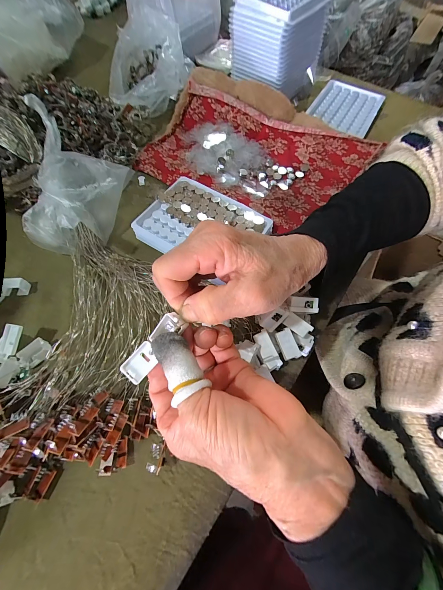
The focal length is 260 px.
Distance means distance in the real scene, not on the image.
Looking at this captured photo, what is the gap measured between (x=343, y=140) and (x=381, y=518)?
0.415m

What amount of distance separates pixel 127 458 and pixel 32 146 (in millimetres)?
349

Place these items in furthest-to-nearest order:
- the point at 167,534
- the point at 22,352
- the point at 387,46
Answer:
the point at 387,46
the point at 22,352
the point at 167,534

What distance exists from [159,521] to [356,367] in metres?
0.224

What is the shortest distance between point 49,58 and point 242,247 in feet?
1.803

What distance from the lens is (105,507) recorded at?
19.5 centimetres

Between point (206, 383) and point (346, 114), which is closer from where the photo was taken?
point (206, 383)

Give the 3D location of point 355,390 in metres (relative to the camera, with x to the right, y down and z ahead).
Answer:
(0.132, 0.095, 0.254)

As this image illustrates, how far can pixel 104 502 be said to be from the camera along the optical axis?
0.643 feet

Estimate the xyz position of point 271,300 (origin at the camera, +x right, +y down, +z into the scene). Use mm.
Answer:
(31, 3, 158)

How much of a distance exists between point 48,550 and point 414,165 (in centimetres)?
42.9

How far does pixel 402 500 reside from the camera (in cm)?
21.3

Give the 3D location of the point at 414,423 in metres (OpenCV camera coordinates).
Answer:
(0.133, 0.088, 0.176)

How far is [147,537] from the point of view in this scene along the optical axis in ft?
0.617

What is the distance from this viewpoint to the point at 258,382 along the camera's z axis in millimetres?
171

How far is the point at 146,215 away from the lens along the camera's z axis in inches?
11.53

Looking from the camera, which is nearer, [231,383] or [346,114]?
[231,383]

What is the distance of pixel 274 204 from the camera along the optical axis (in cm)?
32.2

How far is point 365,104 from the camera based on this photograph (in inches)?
16.89

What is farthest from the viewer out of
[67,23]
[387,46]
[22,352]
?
[387,46]

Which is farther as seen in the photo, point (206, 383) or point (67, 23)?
point (67, 23)

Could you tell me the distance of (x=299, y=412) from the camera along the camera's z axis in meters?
0.154

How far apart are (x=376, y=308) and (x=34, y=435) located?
0.355 m
